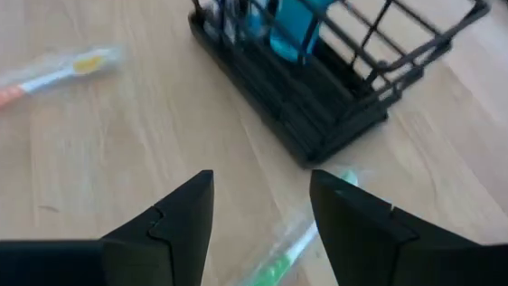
> Which way is the wrapped green toothbrush seen at (285, 255) from the gripper, left or right?
right
> How close are the fingertips to the orange toothbrush seen at (24, 89), distance-wise, in meters?
0.196 meters
> Estimate the camera's range to the wrapped green toothbrush seen at (285, 255). (in meters)
0.171 meters
> From what the wrist cam shows, up or down to be dead-on the wrapped green toothbrush seen at (285, 255)?
down
